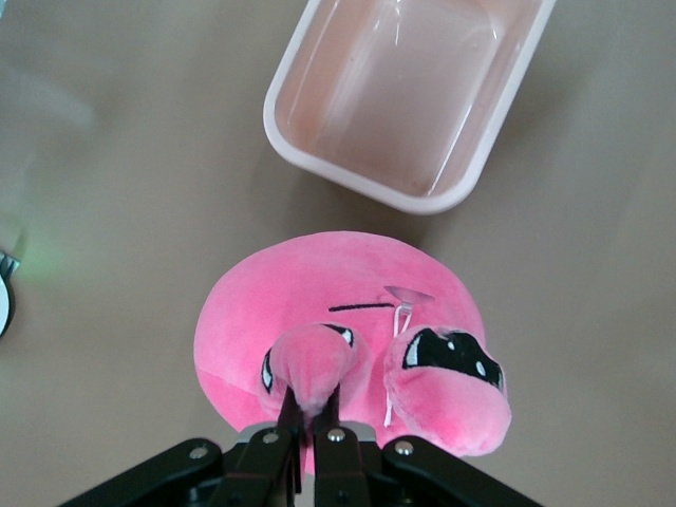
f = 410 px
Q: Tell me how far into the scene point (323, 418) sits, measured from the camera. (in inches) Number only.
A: 5.2
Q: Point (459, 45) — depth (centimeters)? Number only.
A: 55.6
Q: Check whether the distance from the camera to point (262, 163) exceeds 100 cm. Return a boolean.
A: false
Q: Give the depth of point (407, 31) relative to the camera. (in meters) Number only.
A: 0.566
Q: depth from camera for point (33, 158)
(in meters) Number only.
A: 0.614
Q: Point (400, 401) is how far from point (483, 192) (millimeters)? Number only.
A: 435
